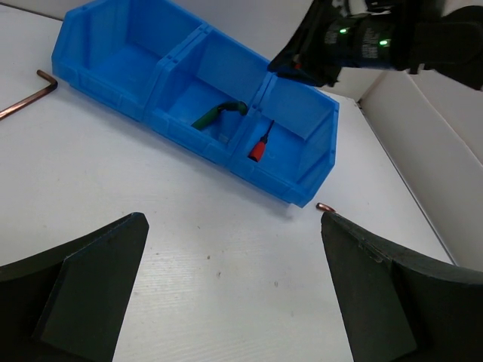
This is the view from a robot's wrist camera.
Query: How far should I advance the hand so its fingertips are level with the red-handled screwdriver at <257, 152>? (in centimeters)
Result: 31.0 cm.
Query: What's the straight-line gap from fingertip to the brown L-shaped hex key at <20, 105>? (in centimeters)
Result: 43.7 cm.
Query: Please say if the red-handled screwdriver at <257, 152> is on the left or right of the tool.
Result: The red-handled screwdriver at <257, 152>? right.
